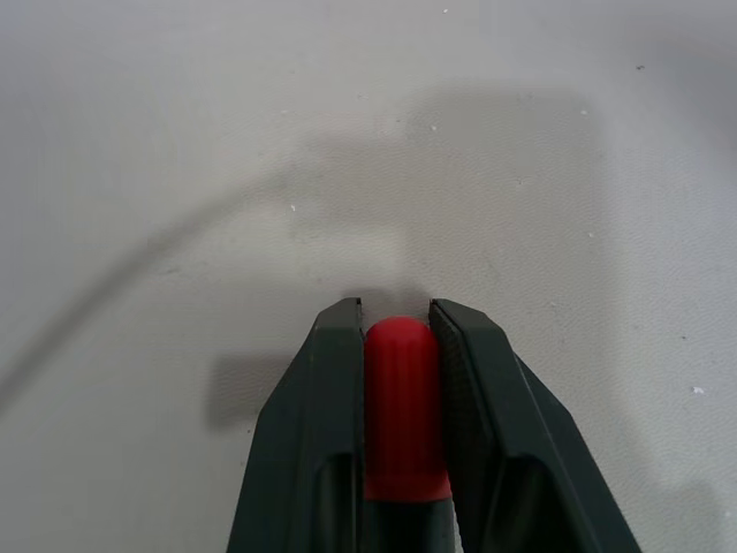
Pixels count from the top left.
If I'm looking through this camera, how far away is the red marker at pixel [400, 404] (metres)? Roughly 0.082 metres.
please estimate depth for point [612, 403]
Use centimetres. Depth: 9.8 centimetres.
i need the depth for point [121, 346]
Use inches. Its depth is about 3.9 inches.
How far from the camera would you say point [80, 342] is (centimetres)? 10.0 centimetres, roughly.
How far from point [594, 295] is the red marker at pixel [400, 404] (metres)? That's roughly 0.056 metres.
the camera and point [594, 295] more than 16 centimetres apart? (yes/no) no
